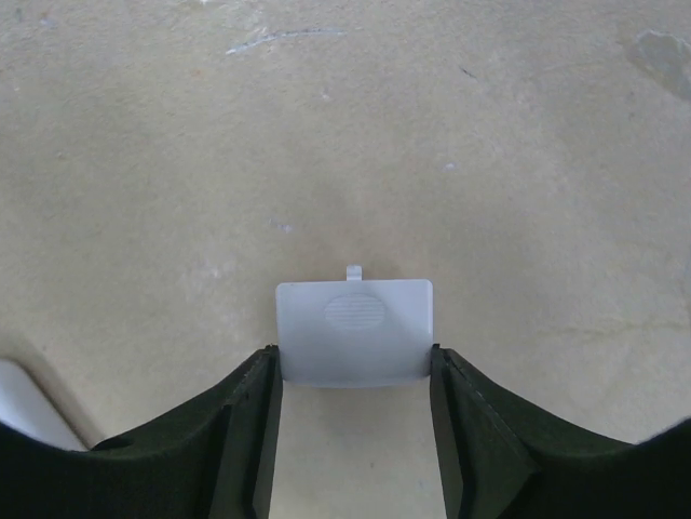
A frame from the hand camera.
* **depth of the point at (286, 104):** 149 mm
* **the point at (49, 235) camera distance:** 158 mm
* **the battery cover at (355, 333) camera distance:** 145 mm
* **distance camera to the point at (598, 213):** 158 mm
